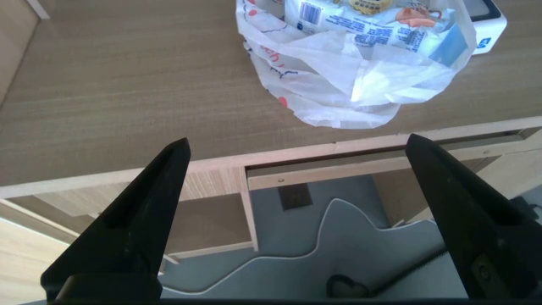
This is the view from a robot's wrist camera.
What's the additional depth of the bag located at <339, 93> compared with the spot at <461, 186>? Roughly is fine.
10 in
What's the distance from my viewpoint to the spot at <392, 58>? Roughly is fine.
13 in
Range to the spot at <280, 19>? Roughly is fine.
15 in
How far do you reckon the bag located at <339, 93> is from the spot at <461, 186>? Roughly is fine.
10 in
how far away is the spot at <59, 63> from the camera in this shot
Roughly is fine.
17 in
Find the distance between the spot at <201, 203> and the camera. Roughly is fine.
35 in
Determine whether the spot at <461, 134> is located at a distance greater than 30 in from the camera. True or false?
false
